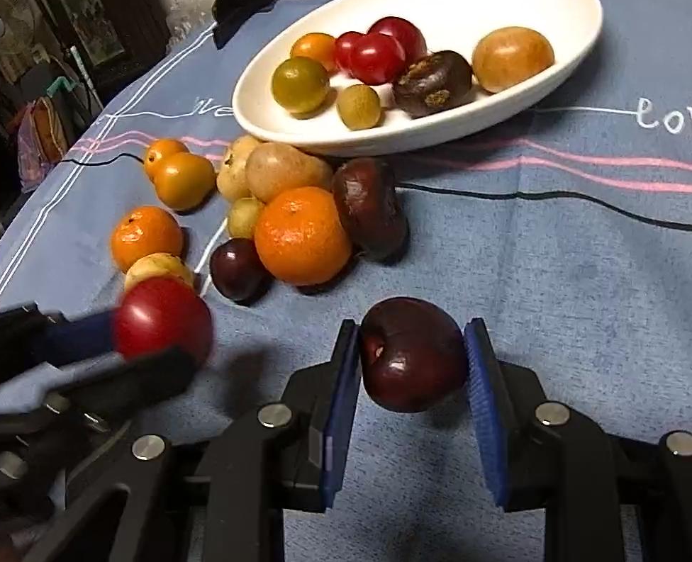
### What's the distance from my viewpoint to the spot at pixel (357, 137), in cm? Roughly is fine.
19

### Depth of the spot at pixel (196, 39) minus depth of the spot at pixel (325, 96), in cm? Roughly is fine.
27

### What's the camera's distance to the spot at pixel (222, 265), in cm? Roughly is fine.
20

### Is the spot at pixel (680, 16) less than 14 cm from the camera?
no

### For this image, is the spot at pixel (95, 221) less than 20 cm away from the camera?
no

